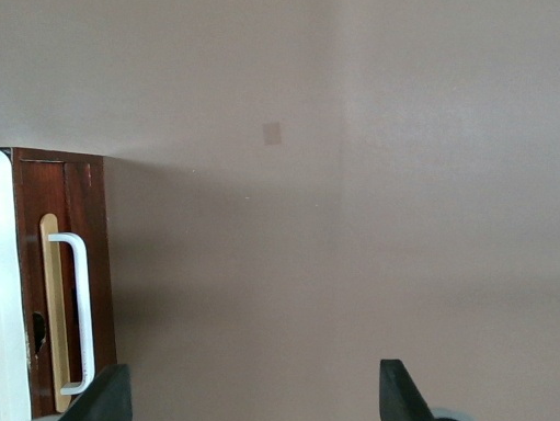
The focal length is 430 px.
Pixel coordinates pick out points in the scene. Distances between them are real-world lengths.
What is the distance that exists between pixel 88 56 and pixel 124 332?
0.382m

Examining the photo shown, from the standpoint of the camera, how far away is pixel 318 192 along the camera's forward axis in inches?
23.29

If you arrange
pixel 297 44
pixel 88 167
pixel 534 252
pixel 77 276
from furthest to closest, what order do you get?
1. pixel 534 252
2. pixel 297 44
3. pixel 88 167
4. pixel 77 276

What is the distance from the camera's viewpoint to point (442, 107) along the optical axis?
0.584 m

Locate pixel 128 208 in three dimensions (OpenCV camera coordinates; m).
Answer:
(-0.208, -0.002, 0.586)

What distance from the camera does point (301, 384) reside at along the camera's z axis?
621 millimetres

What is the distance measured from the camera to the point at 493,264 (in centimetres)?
61.0

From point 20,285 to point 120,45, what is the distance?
33.9 centimetres

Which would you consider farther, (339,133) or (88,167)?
(339,133)

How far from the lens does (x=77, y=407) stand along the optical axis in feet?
0.390

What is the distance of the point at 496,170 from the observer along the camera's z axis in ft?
1.954

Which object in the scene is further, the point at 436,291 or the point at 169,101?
the point at 436,291

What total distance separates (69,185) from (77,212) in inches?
1.36

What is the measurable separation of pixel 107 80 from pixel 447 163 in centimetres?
47.7

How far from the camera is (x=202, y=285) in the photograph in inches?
23.66

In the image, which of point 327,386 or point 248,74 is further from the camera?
point 327,386

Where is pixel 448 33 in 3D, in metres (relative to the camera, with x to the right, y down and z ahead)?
(0.229, -0.240, 0.573)

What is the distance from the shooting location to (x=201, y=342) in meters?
0.610

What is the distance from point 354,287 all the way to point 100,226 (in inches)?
14.10

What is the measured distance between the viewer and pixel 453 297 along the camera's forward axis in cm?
61.4

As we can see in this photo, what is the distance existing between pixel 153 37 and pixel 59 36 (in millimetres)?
123

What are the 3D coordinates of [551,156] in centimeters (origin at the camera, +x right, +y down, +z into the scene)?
(38.6, -7.7, 59.6)

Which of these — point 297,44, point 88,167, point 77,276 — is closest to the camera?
point 77,276
